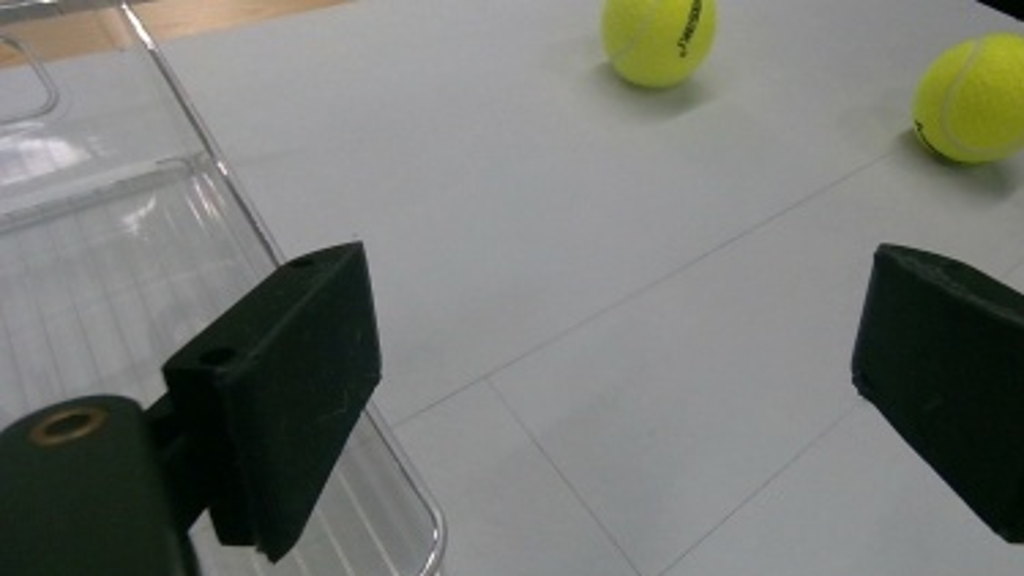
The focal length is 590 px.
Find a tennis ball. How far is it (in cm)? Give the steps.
Pixel: (987, 99)
Opposite edges: (967, 41), (1005, 155)
Size in the image = √((1005 - 967)² + (155 - 41)²) = 120 px
True size ≈ 6.4 cm
Depth = focal length × true size / size in the image = 590 × 6.4 / 120 = 31.5 cm
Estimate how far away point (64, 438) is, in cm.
6.2
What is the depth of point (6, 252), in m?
0.233
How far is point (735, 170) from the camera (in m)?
0.317
